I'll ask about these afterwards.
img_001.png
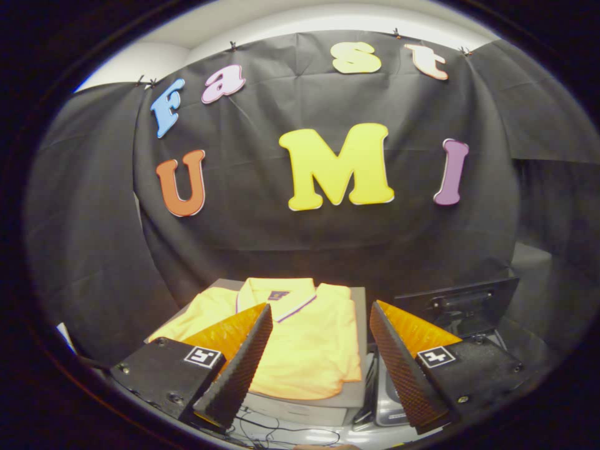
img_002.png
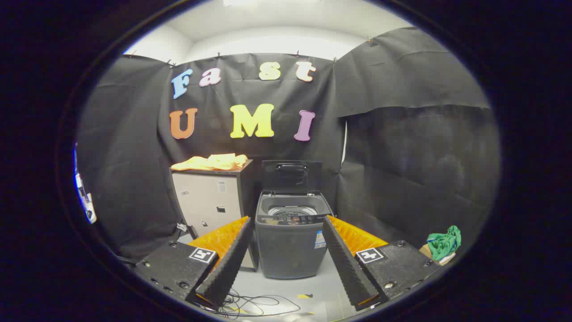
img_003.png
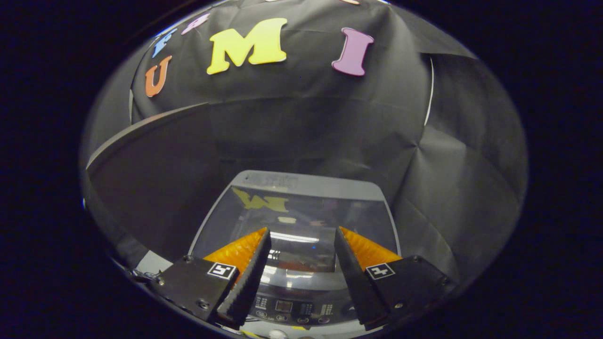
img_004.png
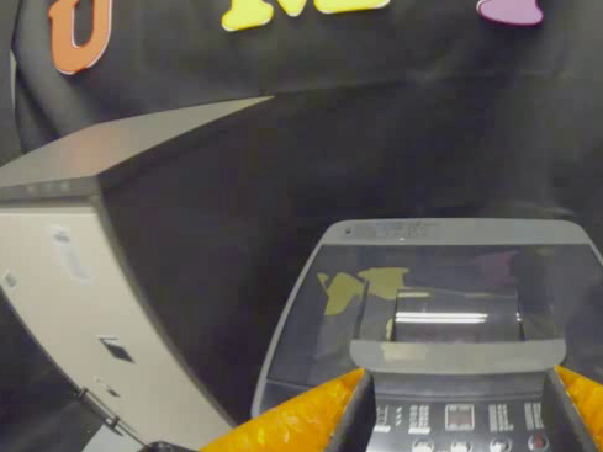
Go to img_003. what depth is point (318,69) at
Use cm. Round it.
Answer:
Roughly 33 cm.
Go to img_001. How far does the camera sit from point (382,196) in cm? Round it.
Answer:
Looks like 64 cm.
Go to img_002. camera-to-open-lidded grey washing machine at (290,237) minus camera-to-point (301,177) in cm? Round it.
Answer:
I'd say -25 cm.
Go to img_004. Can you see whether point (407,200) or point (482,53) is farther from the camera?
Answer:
That would be point (407,200).
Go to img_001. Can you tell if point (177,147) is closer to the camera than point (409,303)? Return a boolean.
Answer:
False
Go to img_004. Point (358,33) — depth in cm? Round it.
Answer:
55 cm from the camera.
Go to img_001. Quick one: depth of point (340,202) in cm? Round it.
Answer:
The depth is 68 cm.
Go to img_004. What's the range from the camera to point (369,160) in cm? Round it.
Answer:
Estimated at 66 cm.
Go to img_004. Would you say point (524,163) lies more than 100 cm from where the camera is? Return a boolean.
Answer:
False
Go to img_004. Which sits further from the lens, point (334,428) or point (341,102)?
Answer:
point (341,102)
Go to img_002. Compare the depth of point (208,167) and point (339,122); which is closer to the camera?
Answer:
That's point (208,167).
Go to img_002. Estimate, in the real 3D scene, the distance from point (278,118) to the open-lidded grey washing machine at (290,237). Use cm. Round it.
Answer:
100 cm or so.
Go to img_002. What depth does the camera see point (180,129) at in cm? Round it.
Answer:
Around 102 cm.
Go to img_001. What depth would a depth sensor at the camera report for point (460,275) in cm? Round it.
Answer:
About 66 cm from the camera.
